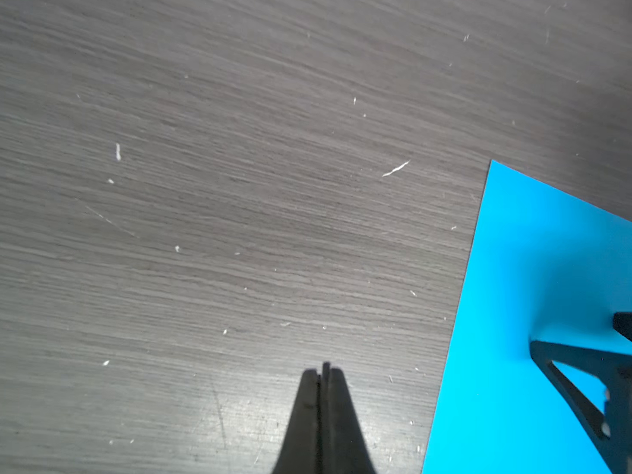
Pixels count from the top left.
Prompt: From where this photo was taken, how far away is point <355, 314> in centimeters? Roughly is fine. Don't use digits.
Response: twenty centimetres

Prompt: Point <44, 244>: more than 9 centimetres from the lens or not? (Y/N)
Response: Y

Prompt: Find the real distance, not the image one, between point <450, 344> and point <620, 408>. In centimeters, please. Roughly is fine. Don't use digits.
Response: nine centimetres

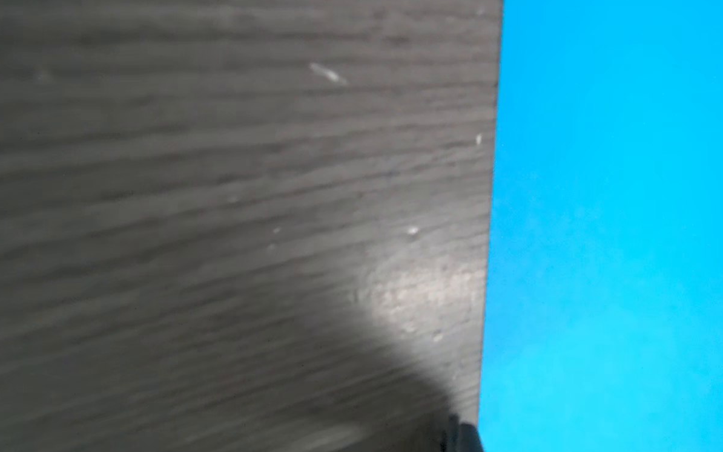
Prompt: From where this photo was taken, how far away is point <375, 52> in centimeters? Roughly is fine. Don't use digits.
Response: seven centimetres

Prompt: Point <201, 149>: more than 4.8 centimetres from the lens or not? (Y/N)
Response: Y

Prompt: Find the real distance, not the image one, between point <396, 449> and point <375, 52>. In centimeters, please. Roughly is fine. Don't use digits.
Response: eight centimetres

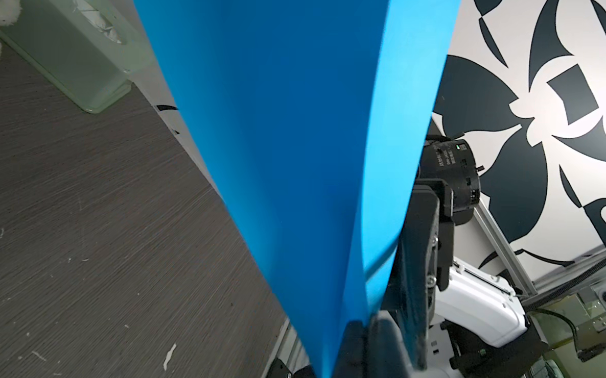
Prompt: From where this photo was taken, how far away is point <45, 36> in centimeters? Roughly is fine. Don't use digits.
Response: fifty-seven centimetres

Prompt: Point <41, 15>: more than 110 centimetres from the lens or not? (Y/N)
Response: N

Prompt: Find the real distance, not the image one, between point <41, 15> and point <45, 36>. In centimeters, please. Roughly is fine. Don't use digits.
Response: three centimetres

